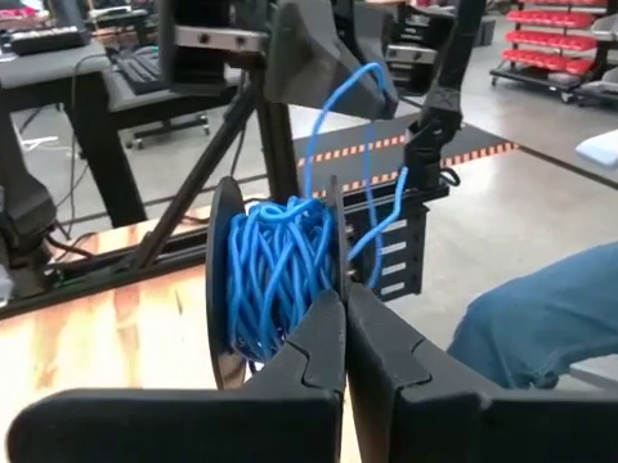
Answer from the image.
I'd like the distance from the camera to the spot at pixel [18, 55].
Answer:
106.3 cm
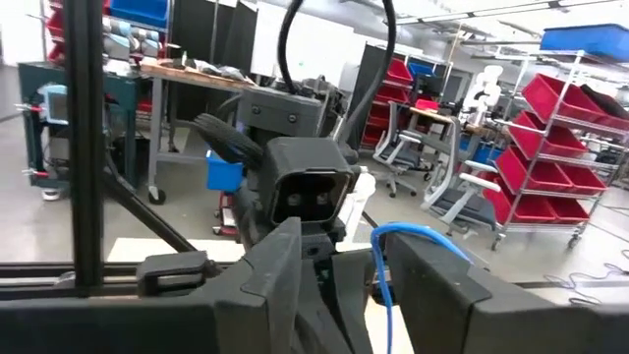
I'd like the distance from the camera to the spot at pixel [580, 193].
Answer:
304.0 cm
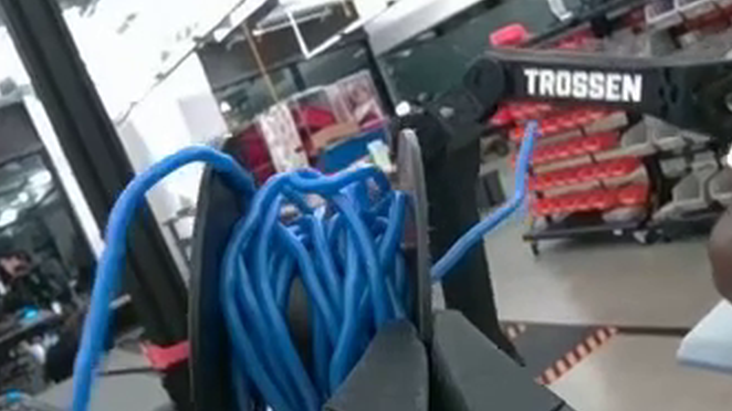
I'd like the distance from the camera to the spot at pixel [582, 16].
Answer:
353.3 cm
